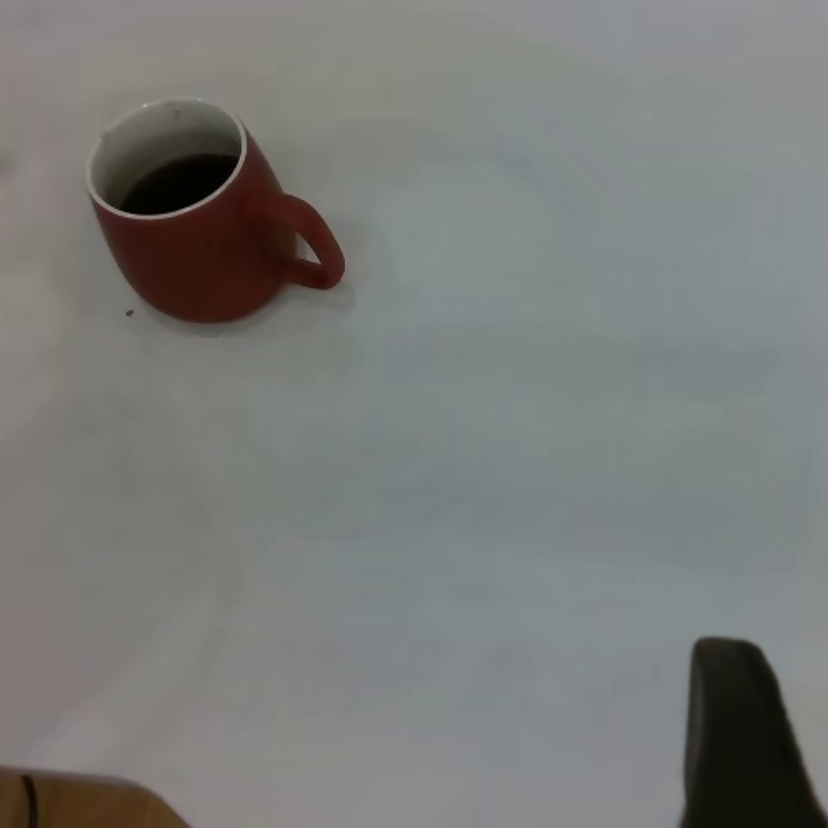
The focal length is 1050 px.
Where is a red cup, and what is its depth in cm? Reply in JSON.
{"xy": [204, 242], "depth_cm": 52.2}
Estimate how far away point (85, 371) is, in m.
0.573
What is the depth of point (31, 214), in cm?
63.1
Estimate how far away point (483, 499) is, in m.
0.521
